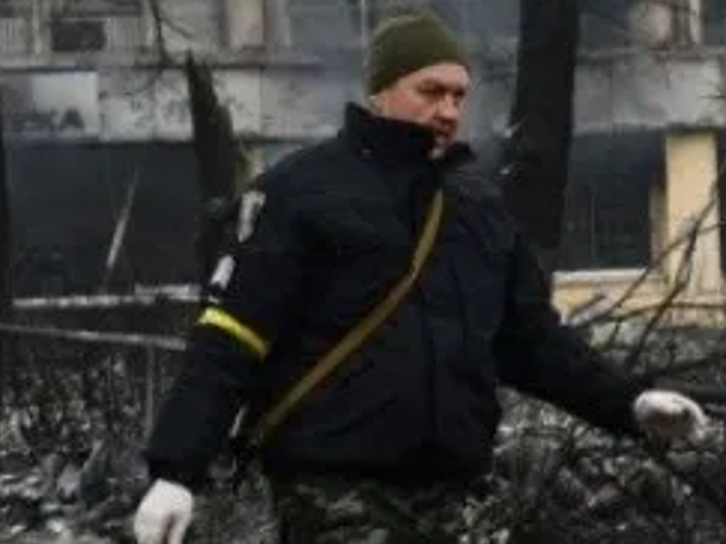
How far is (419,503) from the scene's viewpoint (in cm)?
451

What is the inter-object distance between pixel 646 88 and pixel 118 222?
741 centimetres

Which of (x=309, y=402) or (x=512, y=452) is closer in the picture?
(x=309, y=402)

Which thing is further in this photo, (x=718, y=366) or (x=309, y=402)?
(x=718, y=366)

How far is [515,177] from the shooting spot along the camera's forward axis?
12.6 meters

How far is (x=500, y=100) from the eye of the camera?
27.9 metres

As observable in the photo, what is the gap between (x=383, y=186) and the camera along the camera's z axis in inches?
176

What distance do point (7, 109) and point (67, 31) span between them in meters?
1.56

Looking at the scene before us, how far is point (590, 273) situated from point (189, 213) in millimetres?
5418

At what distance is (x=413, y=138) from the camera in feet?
14.8

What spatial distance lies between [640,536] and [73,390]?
563 centimetres

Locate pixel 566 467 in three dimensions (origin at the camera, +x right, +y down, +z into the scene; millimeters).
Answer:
(730, 705, 7768)

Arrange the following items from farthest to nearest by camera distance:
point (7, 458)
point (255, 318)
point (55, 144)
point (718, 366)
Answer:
point (55, 144), point (7, 458), point (718, 366), point (255, 318)

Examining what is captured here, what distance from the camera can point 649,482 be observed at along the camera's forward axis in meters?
7.25

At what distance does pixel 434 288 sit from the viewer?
447 cm

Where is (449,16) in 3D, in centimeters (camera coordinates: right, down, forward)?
(116, -344, 2861)

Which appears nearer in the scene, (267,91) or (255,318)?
(255,318)

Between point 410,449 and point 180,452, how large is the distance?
48 cm

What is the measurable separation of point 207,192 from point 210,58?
46.6 feet

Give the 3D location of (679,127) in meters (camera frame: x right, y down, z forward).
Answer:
(4.22, -1.94, 28.67)

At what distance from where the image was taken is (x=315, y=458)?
4.37 meters

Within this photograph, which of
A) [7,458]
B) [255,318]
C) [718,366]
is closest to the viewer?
[255,318]

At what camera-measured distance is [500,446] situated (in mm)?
7990
